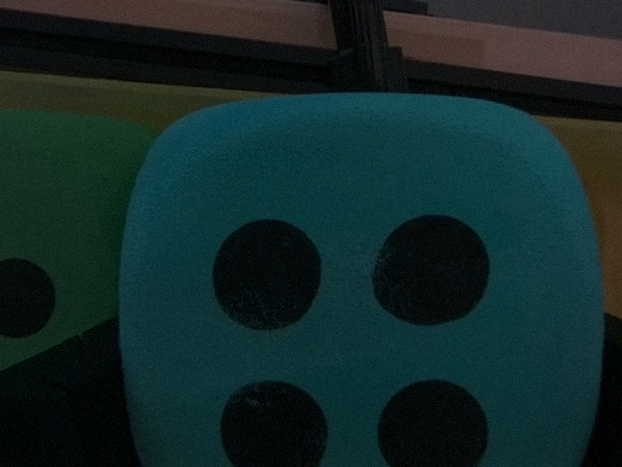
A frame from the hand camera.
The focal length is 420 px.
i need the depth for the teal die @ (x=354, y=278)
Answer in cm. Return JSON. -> {"answer_cm": 6.6}
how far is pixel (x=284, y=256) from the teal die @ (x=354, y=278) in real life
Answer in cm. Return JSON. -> {"answer_cm": 1.1}
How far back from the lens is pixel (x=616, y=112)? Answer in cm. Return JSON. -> {"answer_cm": 14.9}
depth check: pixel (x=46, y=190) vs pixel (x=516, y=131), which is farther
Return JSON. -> {"answer": "pixel (x=46, y=190)"}
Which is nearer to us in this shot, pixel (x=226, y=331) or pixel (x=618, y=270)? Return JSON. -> {"answer": "pixel (x=226, y=331)"}
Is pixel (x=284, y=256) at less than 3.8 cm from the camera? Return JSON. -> {"answer": false}
